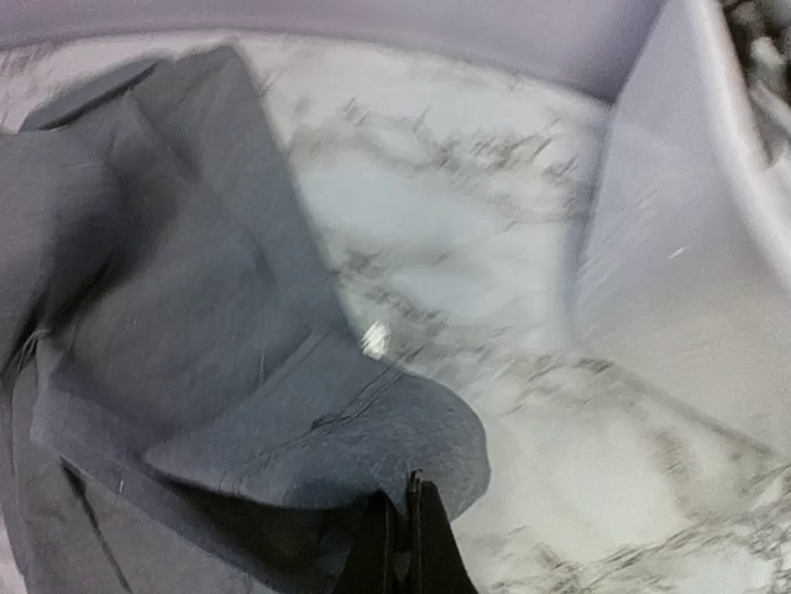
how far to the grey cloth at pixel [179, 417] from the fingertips 124 millimeters
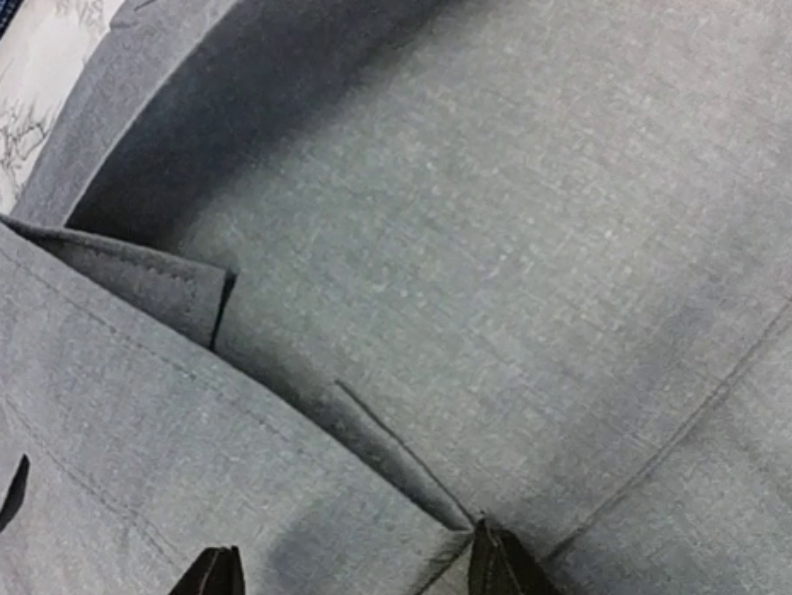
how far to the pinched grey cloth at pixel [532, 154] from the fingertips 81 millimeters
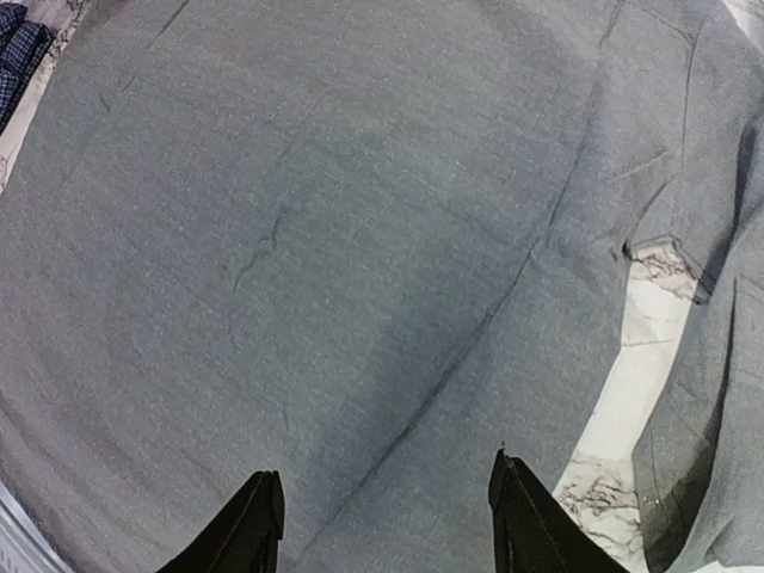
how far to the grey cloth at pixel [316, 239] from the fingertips 122 millimeters
